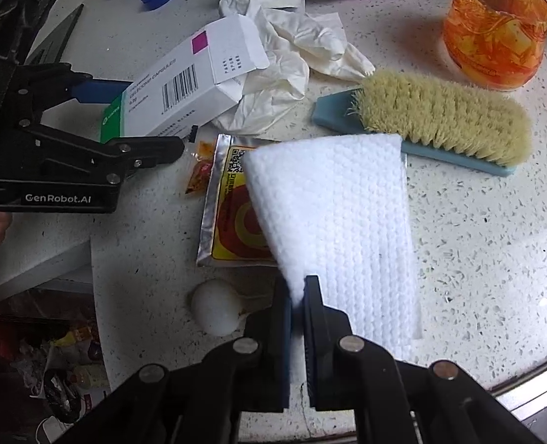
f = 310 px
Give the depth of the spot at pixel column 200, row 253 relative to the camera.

16.4cm

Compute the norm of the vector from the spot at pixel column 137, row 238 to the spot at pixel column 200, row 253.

7.2cm

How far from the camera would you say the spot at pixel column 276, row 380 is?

7.3cm

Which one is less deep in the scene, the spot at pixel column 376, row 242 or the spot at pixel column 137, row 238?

the spot at pixel column 376, row 242

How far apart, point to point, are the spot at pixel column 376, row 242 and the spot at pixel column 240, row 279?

8.1cm

